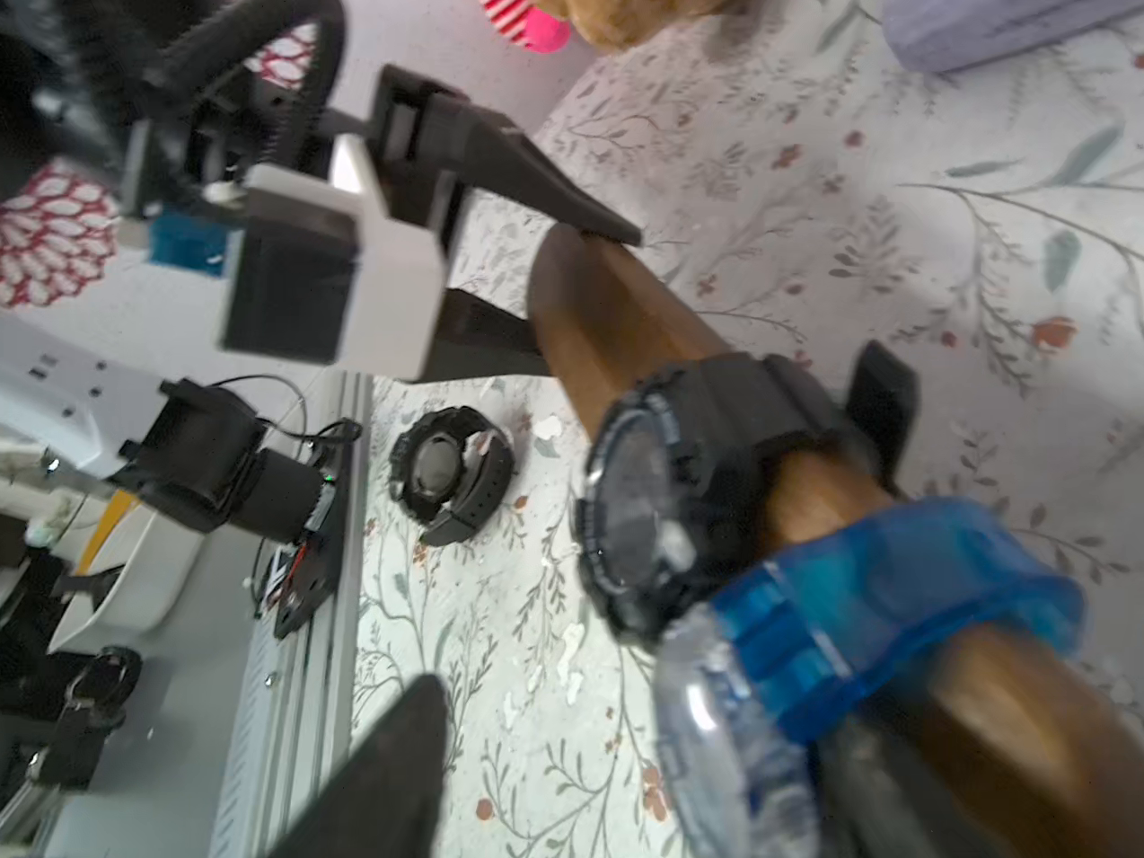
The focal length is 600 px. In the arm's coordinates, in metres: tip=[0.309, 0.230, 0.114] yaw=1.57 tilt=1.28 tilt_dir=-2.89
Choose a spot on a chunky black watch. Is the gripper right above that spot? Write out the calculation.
Chunky black watch: at (453, 461)
Going straight down, the gripper lands at: (893, 809)
Gap right in the picture ≈ -0.227 m
Gap up in the picture ≈ 0.189 m
Picture right, in the arm's axes = (cos(yaw), sin(yaw)) = (cos(1.57), sin(1.57)) = (0.001, 1.000)
Picture up, in the arm's axes = (-sin(yaw), cos(yaw)) = (-1.000, 0.001)
Move = gap right × picture right + gap up × picture up = -0.227 × (0.001, 1.000) + 0.189 × (-1.000, 0.001) = (-0.189, -0.227) m
New position = tip + move = (0.309, 0.230) + (-0.189, -0.227) = (0.120, 0.003) m
Distance to move = √((-0.189)² + (-0.227)²) = 0.295 m
Lined up (within 0.02 m)? 0.295 ≥ 0.02, so no
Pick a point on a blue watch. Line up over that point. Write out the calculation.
Blue watch: at (776, 656)
Going straight down, the gripper lands at: (893, 809)
Gap right in the picture ≈ 0.028 m (as if seen from straight overhead; perspective puts the point's pixel left of the landing spot)
Gap up in the picture ≈ 0.001 m
Picture right, in the arm's axes = (cos(yaw), sin(yaw)) = (cos(1.57), sin(1.57)) = (0.001, 1.000)
Picture up, in the arm's axes = (-sin(yaw), cos(yaw)) = (-1.000, 0.001)
Move = gap right × picture right + gap up × picture up = 0.028 × (0.001, 1.000) + 0.001 × (-1.000, 0.001) = (-0.001, 0.028) m
New position = tip + move = (0.309, 0.230) + (-0.001, 0.028) = (0.308, 0.258) m
Distance to move = √((-0.001)² + 0.028²) = 0.028 m
Lined up before moving (within 0.02 m)? 0.028 ≥ 0.02, so no
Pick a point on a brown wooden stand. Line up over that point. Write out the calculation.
Brown wooden stand: at (1034, 753)
Going straight down, the gripper lands at: (893, 809)
Gap right in the picture ≈ 0.051 m
Gap up in the picture ≈ -0.009 m (as if seen from straight overhead; perspective puts the point's pixel above the landing spot)
Picture right, in the arm's axes = (cos(yaw), sin(yaw)) = (cos(1.57), sin(1.57)) = (0.001, 1.000)
Picture up, in the arm's axes = (-sin(yaw), cos(yaw)) = (-1.000, 0.001)
Move = gap right × picture right + gap up × picture up = 0.051 × (0.001, 1.000) + (-0.009) × (-1.000, 0.001) = (0.009, 0.051) m
New position = tip + move = (0.309, 0.230) + (0.009, 0.051) = (0.318, 0.281) m
Distance to move = √(0.009² + 0.051²) = 0.052 m
Lined up before moving (within 0.02 m)? 0.052 ≥ 0.02, so no
